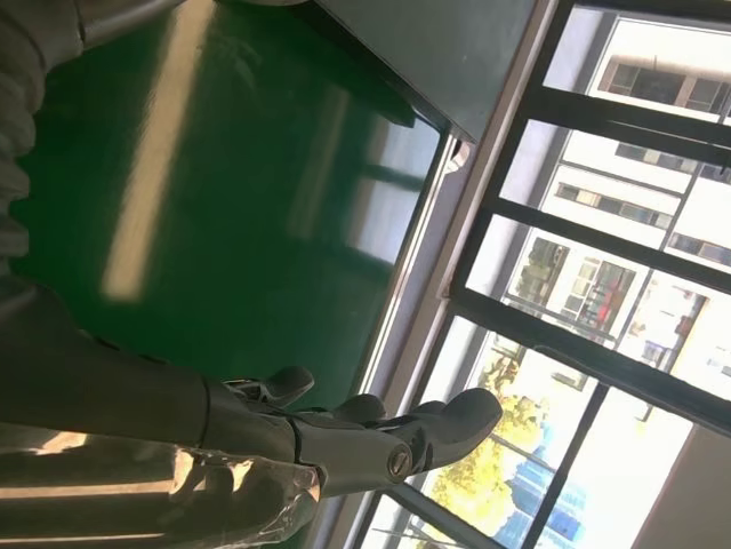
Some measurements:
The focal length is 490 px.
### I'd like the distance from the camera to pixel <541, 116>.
About 7.4 feet from the camera.

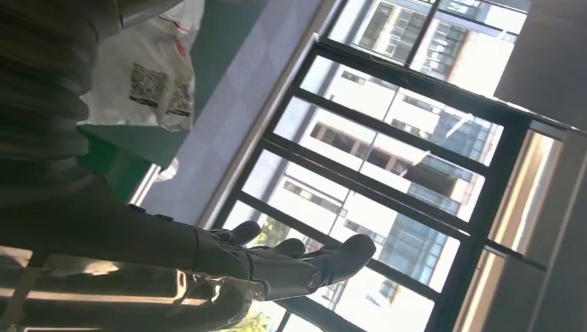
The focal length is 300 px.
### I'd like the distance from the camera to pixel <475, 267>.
About 5.9 feet from the camera.

